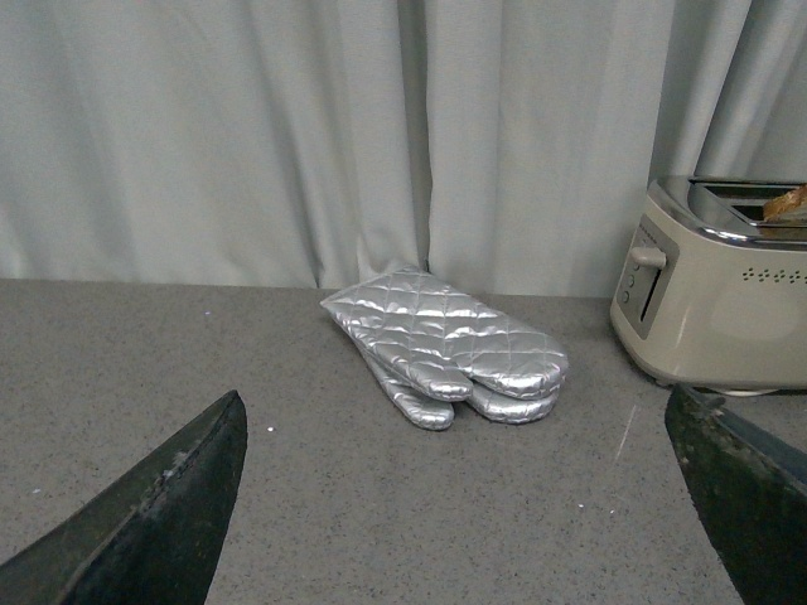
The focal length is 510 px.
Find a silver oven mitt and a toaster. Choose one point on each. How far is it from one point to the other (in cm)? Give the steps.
Silver oven mitt: at (438, 345), depth ≈ 53.5 cm
Toaster: at (710, 301), depth ≈ 46.1 cm
Gap across the image ≈ 25.1 cm
Depth gap = 53.5 - 46.1 = 7.4 cm
Distance = sqrt(gap across the image^2 + depth gap^2) = sqrt(25.1^2 + 7.4^2) = 26.2 cm
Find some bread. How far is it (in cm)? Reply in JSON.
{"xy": [786, 208], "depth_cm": 46.0}
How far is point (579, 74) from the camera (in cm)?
53.1
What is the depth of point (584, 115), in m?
0.55
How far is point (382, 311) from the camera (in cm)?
58.3
